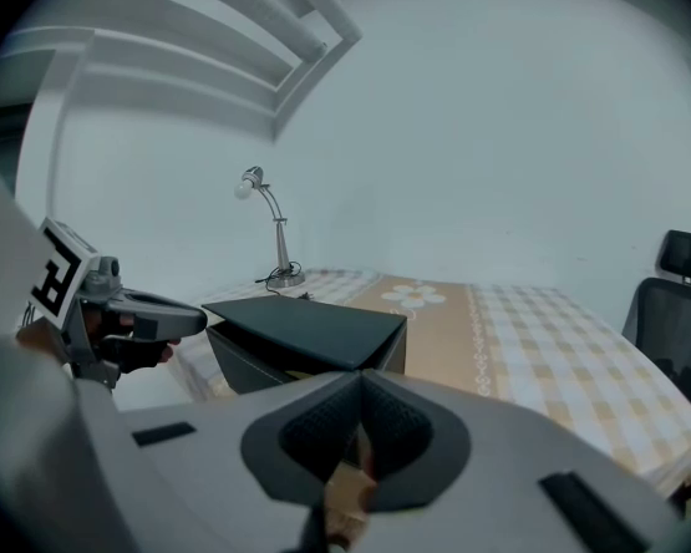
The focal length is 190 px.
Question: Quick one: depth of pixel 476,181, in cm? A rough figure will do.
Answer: about 49 cm

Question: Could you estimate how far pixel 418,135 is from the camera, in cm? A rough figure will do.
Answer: about 54 cm

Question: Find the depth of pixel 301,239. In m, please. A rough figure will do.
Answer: about 0.90 m

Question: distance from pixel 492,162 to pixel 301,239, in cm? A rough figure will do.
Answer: about 84 cm

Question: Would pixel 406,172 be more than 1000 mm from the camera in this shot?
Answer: no

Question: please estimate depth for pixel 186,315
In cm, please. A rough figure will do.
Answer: about 17 cm

